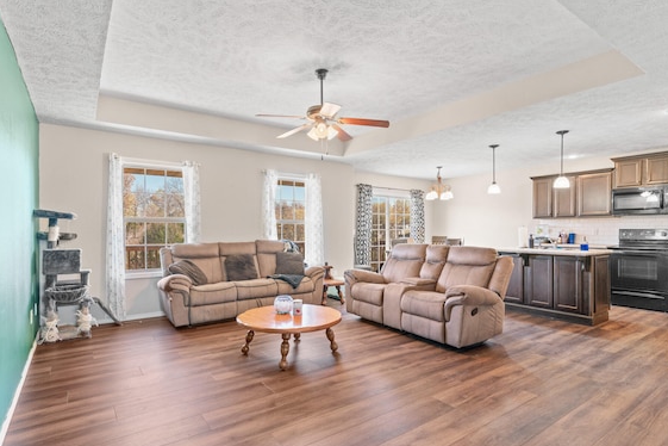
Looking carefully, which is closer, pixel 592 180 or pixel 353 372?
pixel 353 372

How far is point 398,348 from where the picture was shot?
12.7ft

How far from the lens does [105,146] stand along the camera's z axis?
5176 millimetres

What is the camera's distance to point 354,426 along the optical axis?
2.36m

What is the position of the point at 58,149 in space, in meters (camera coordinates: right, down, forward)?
(-3.46, -0.92, 4.86)

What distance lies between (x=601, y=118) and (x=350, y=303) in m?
3.87

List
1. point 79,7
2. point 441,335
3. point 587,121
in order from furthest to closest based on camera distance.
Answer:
1. point 587,121
2. point 441,335
3. point 79,7

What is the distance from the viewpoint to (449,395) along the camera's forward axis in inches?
110

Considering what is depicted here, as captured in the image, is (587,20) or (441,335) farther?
(441,335)

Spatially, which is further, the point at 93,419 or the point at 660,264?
the point at 660,264

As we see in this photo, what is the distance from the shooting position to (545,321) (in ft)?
16.4

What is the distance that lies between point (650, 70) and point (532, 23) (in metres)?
1.15

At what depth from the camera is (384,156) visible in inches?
269

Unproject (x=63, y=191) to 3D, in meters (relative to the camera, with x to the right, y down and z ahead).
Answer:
(-3.44, -0.40, 4.90)

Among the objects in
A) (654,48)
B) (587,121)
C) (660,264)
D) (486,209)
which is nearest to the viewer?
(654,48)

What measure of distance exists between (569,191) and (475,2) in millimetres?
5423

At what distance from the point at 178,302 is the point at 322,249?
114 inches

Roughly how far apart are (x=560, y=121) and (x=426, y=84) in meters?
1.81

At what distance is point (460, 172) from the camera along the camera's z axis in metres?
8.55

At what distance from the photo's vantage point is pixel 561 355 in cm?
364

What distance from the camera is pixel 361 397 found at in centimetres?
276

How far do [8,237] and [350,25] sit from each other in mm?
2854

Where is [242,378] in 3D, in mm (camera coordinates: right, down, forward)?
(-760, 1293, 3134)
